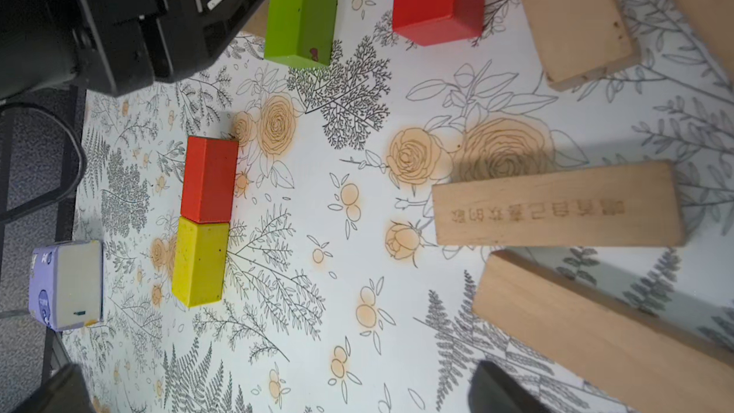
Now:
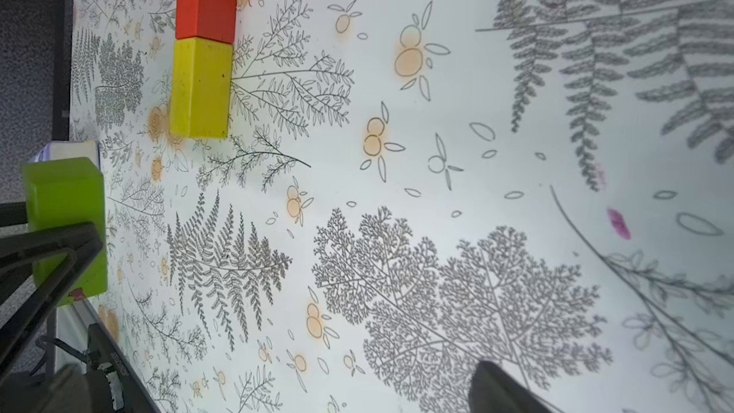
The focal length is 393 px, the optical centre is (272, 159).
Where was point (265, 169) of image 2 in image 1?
[252, 344]
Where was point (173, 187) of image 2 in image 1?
[171, 319]
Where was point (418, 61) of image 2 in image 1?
[372, 318]
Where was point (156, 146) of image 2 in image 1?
[157, 274]
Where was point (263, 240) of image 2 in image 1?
[248, 405]
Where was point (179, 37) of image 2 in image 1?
[184, 211]
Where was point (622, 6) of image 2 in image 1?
[506, 354]
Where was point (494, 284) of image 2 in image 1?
out of view
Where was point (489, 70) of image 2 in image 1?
[422, 354]
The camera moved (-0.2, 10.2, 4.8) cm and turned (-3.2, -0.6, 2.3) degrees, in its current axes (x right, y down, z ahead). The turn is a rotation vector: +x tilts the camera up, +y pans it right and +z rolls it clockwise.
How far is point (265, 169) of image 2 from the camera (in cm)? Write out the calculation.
Same point in image 1: (252, 344)
Lens distortion: small, but non-square pixels can throw off triangulation
Depth by eye ≈ 23.9 cm
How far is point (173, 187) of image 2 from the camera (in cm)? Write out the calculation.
Same point in image 1: (171, 319)
Lens distortion: small, but non-square pixels can throw off triangulation
Depth by eye ≈ 33.3 cm
